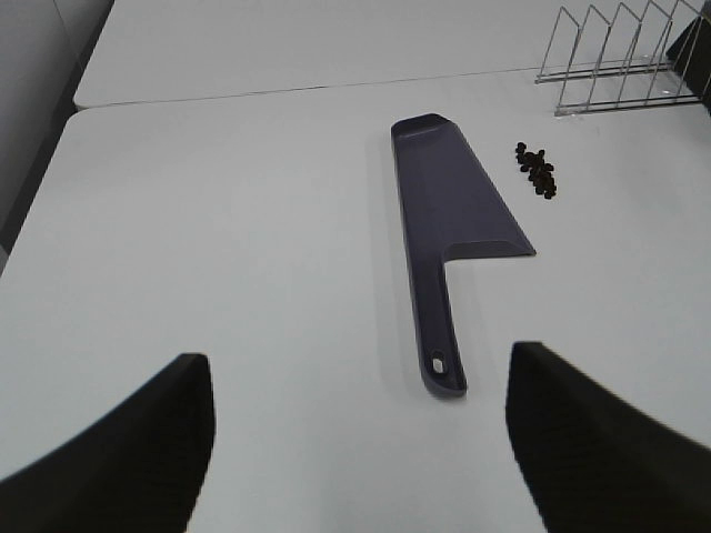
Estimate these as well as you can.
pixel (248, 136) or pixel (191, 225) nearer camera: Pixel (191, 225).
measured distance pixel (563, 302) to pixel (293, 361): 229 mm.
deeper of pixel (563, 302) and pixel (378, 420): Pixel (563, 302).
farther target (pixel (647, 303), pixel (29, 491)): Pixel (647, 303).
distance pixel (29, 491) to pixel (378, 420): 347 mm.
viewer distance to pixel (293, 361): 434 mm.
